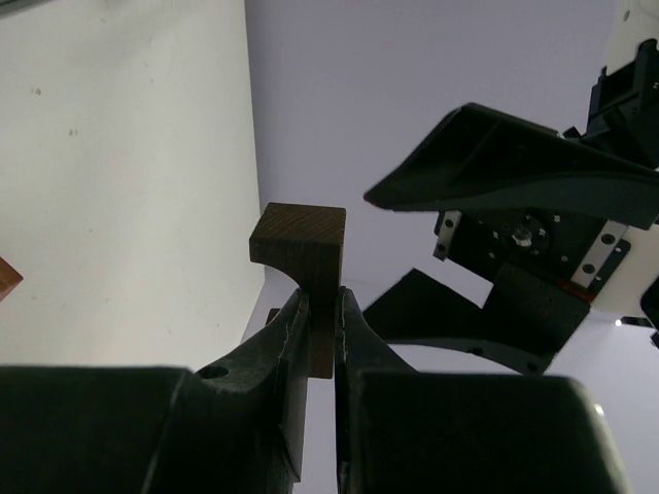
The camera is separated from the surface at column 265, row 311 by 37.5 inches.
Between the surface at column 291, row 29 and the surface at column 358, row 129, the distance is 8.0 inches.
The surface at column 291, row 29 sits 25.4 inches from the camera.
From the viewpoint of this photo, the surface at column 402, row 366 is 3.1 inches away.
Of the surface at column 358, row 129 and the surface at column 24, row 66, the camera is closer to the surface at column 24, row 66.
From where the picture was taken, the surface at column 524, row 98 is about 25.8 inches away.
